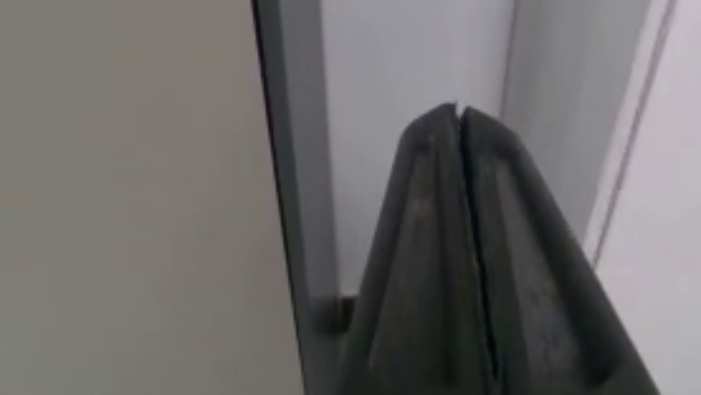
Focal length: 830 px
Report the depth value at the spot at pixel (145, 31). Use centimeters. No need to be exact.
Approximately 39 centimeters
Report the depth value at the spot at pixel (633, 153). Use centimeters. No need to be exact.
Approximately 44 centimeters
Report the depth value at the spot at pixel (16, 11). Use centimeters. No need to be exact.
Approximately 38 centimeters
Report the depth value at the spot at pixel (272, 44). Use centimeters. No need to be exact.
Approximately 39 centimeters
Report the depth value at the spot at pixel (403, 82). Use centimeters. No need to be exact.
Approximately 77 centimeters
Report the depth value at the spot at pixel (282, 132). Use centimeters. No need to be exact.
Approximately 44 centimeters
